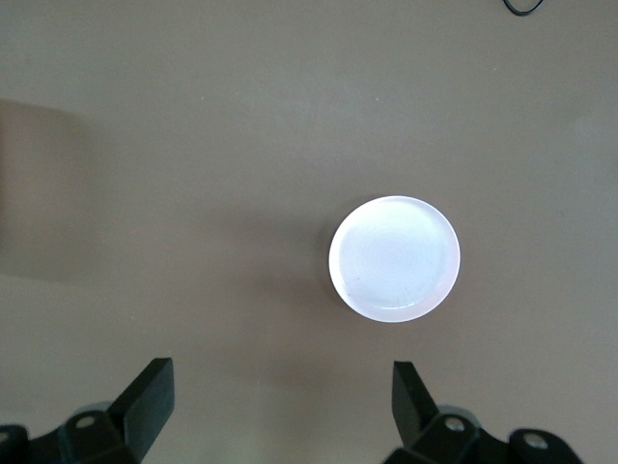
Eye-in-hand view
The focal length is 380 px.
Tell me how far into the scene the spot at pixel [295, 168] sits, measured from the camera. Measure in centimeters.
Estimated at 53.1 cm.
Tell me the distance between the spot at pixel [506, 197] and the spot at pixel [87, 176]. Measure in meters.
They're about 0.606 m apart.
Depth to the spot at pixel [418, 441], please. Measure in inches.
Somewhere near 3.9 in.
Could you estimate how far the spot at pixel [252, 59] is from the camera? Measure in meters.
The depth is 0.507 m.
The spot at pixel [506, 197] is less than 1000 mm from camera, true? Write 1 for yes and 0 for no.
1
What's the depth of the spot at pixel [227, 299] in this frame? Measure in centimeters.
I'd say 56.9 cm.
